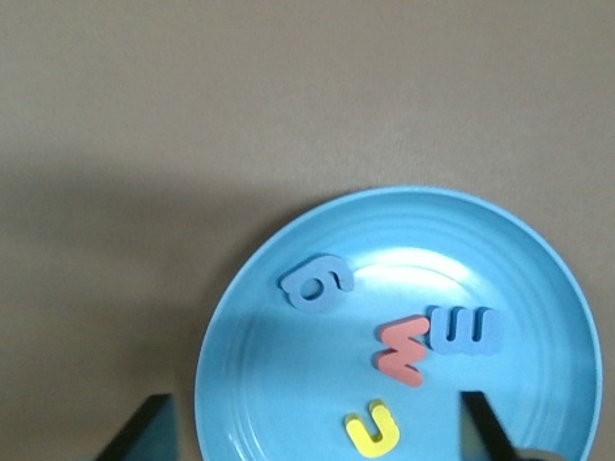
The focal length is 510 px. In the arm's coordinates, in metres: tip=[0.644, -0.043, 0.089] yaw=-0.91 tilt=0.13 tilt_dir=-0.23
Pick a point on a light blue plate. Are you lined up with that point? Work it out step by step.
Light blue plate: at (283, 371)
Where the gripper would land: (310, 331)
Offset right in the picture ≈ -0.013 m
Offset up in the picture ≈ -0.019 m
Picture right, in the arm's axes = (cos(yaw), sin(yaw)) = (cos(-0.91), sin(-0.91)) = (0.614, -0.790)
Picture up, in the arm's axes = (-sin(yaw), cos(yaw)) = (0.790, 0.614)
Move = offset right × picture right + offset up × picture up = -0.013 × (0.614, -0.790) + (-0.019) × (0.790, 0.614) = (-0.023, -0.001) m
New position = tip + move = (0.644, -0.043) + (-0.023, -0.001) = (0.621, -0.044) m
Length of the move = √((-0.023)² + (-0.001)²) = 0.023 m
Lined up (within 0.02 m)? 0.023 ≥ 0.02, so no
